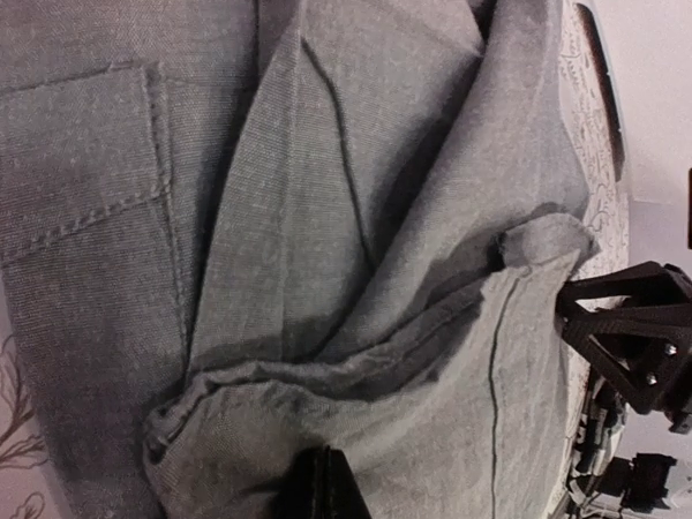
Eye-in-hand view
> By how much should the gripper move forward to bring its tips level with the grey cloth near (350, 165) (m)? Digits only.
0.026
> How far is the grey cloth near (350, 165) displaced vertically from the end effector's aim, in the end effector frame (m)? Digits only. Count down as positive.
-0.070
> Lateral shift needed to align the end effector with the grey cloth near (350, 165) (m)? Digits only. Use signs: + is right.
0.006
